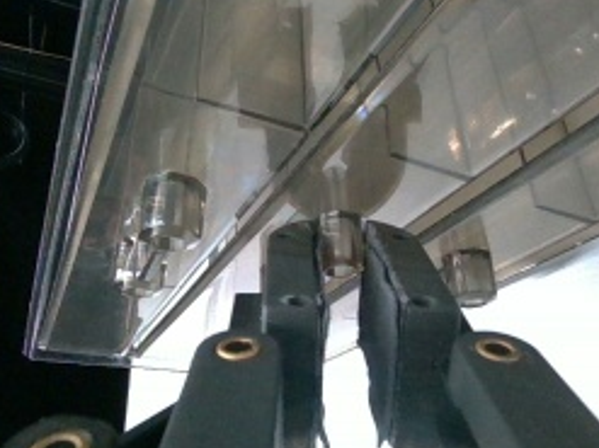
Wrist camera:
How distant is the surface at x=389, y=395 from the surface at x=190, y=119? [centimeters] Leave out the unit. 5.0
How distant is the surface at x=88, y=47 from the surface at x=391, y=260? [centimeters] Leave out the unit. 5.2
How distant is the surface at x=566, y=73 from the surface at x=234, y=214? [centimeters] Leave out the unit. 5.2
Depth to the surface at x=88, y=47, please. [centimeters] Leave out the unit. 6.7
